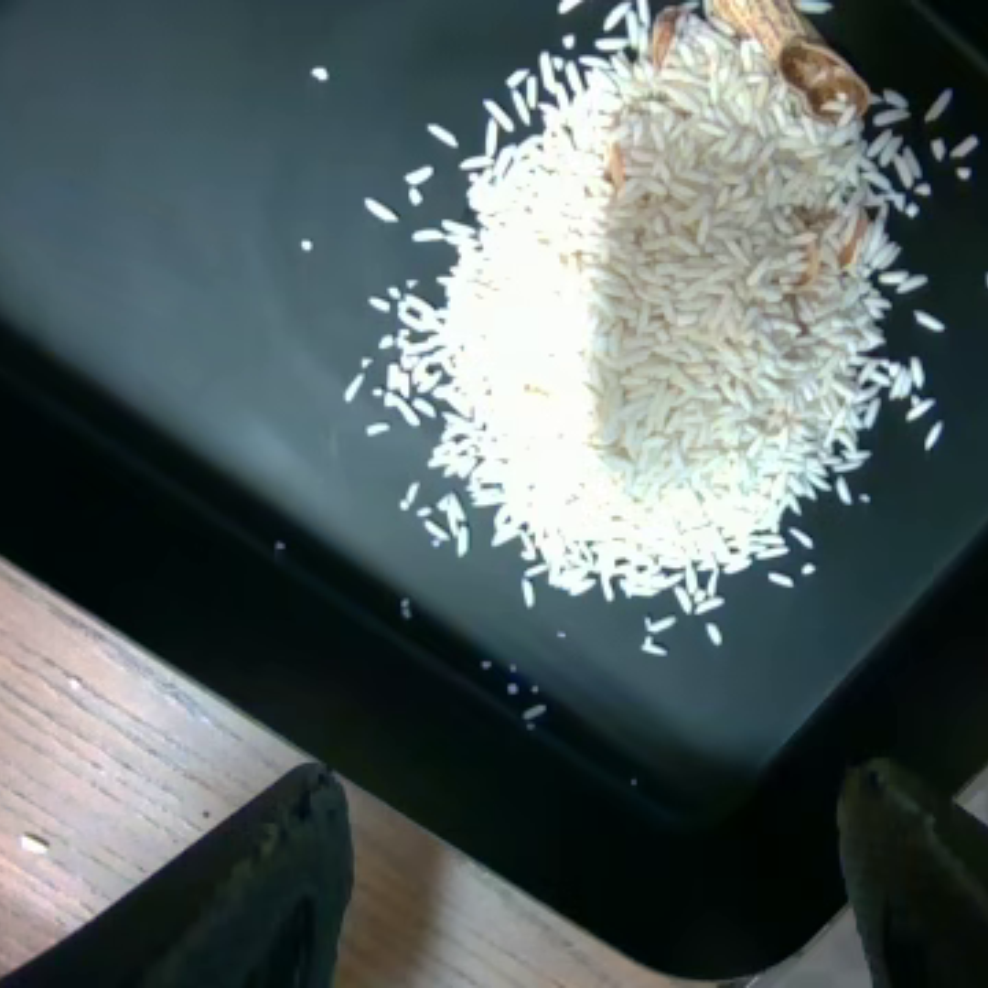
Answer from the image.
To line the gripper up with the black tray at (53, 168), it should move 106 mm to the left and 53 mm up.
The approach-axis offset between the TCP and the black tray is 115 mm.
